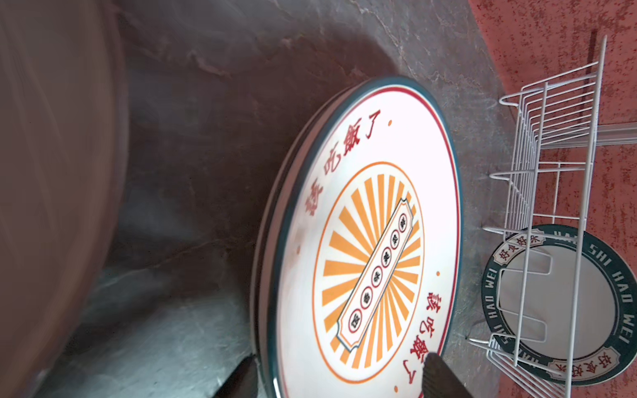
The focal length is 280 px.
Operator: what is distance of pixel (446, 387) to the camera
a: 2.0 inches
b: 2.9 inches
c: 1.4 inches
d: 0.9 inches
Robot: b: 2.9 inches
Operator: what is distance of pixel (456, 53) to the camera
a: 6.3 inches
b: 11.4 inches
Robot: b: 11.4 inches
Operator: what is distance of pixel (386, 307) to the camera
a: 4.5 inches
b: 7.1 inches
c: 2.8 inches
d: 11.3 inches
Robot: b: 7.1 inches
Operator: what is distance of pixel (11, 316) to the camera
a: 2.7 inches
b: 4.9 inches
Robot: a: 2.7 inches
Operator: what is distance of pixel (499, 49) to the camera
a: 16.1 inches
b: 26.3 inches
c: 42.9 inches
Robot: a: 16.1 inches
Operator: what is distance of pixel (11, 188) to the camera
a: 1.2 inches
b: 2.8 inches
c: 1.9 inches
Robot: b: 2.8 inches
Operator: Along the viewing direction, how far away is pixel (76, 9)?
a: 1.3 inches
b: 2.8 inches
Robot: b: 2.8 inches
